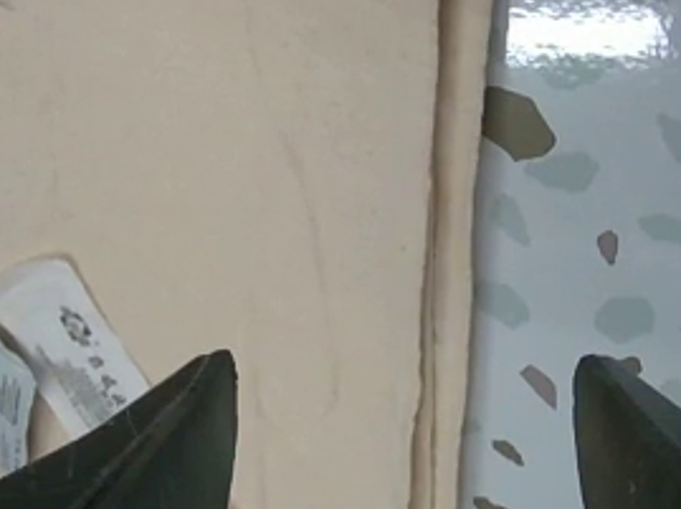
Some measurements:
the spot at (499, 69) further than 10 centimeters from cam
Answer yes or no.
Yes.
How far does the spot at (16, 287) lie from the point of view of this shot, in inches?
Around 14.0 inches.
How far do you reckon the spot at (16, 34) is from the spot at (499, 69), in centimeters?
Around 14.7 centimeters.
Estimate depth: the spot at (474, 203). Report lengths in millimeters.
Around 233 millimeters.
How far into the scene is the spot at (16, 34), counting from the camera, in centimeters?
Around 28.7 centimeters.
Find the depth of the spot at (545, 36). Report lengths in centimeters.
Around 20.4 centimeters.
